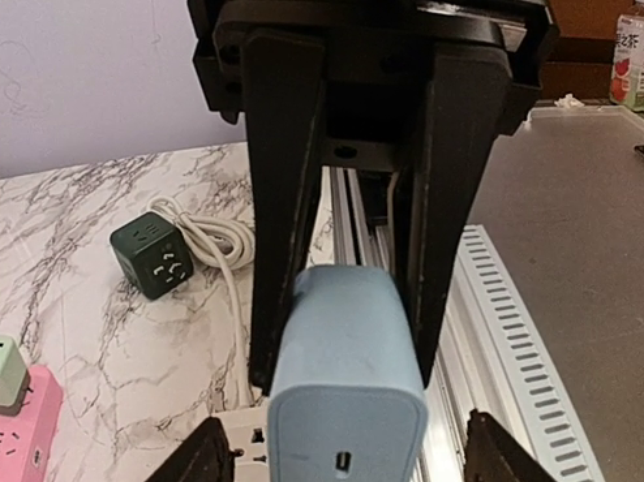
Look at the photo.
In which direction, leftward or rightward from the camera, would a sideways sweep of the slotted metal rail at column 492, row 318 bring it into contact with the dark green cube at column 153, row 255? leftward
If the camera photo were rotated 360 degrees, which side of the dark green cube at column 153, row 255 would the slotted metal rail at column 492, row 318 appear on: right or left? right
